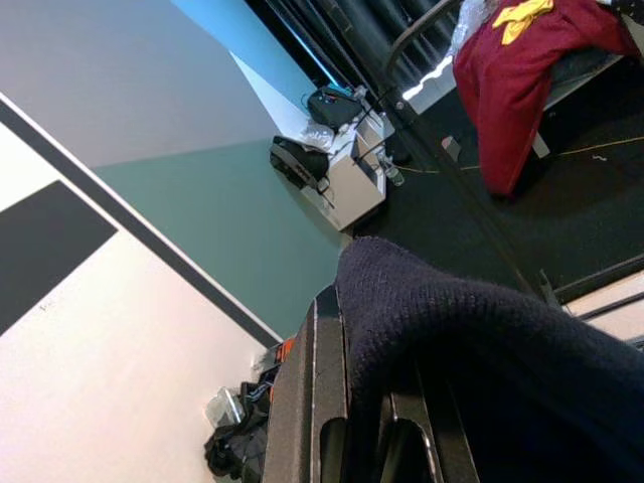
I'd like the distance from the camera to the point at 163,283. 120.8 centimeters
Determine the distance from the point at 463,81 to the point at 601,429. 181.9 centimeters
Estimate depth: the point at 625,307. 98.4 centimeters
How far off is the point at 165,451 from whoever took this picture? 95.5 centimeters
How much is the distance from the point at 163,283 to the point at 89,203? 30.2 centimeters
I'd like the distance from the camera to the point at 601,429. 6.9 centimeters
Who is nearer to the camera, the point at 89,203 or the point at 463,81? The point at 89,203
